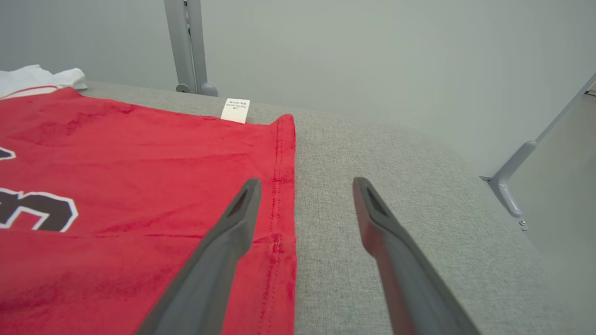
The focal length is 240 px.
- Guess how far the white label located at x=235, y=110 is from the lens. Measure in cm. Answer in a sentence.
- The image puts the white label located at x=235, y=110 at a depth of 26.3 centimetres.
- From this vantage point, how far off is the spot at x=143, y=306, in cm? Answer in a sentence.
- Looking through the camera, the spot at x=143, y=306 is about 12.2 centimetres away.
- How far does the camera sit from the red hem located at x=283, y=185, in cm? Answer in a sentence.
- The camera's distance to the red hem located at x=283, y=185 comes out to 19.7 centimetres.
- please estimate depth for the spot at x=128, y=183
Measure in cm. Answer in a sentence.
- The distance from the camera to the spot at x=128, y=183 is 17.7 centimetres.
